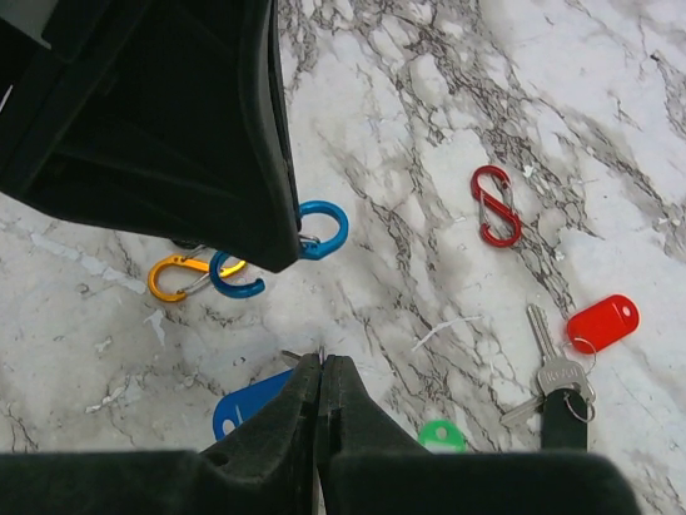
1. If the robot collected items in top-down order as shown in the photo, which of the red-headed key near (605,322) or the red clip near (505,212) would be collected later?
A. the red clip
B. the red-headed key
B
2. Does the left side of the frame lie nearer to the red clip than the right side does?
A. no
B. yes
A
